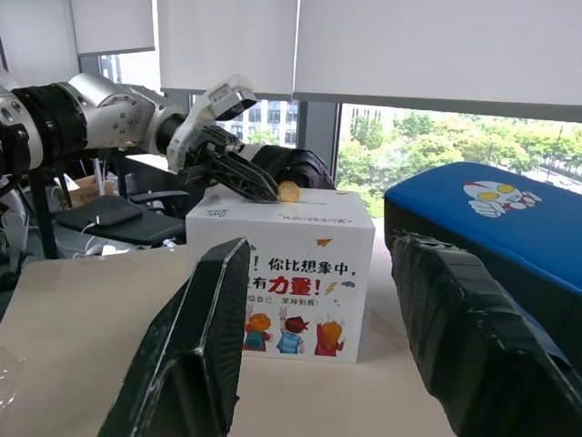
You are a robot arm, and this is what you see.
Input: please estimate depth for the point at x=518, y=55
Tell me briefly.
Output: From where the picture was taken, the point at x=518, y=55 is about 22.6 inches away.
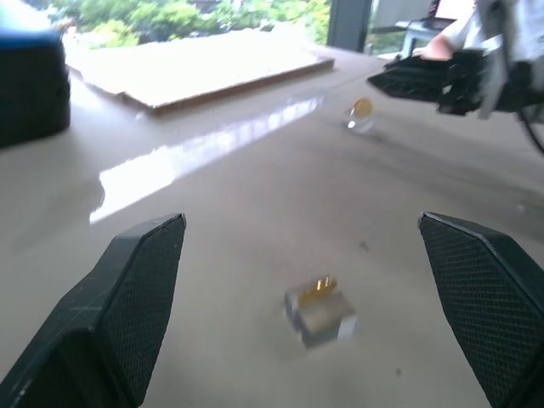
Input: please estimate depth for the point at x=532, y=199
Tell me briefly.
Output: From where the picture was taken, the point at x=532, y=199 is about 11.6 inches away.
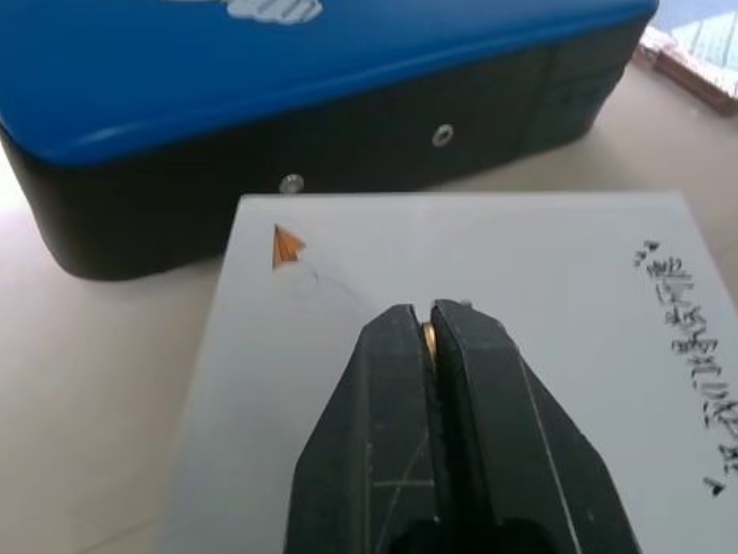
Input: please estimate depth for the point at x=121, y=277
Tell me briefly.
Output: From where the picture was taken, the point at x=121, y=277 is about 11.9 inches away.
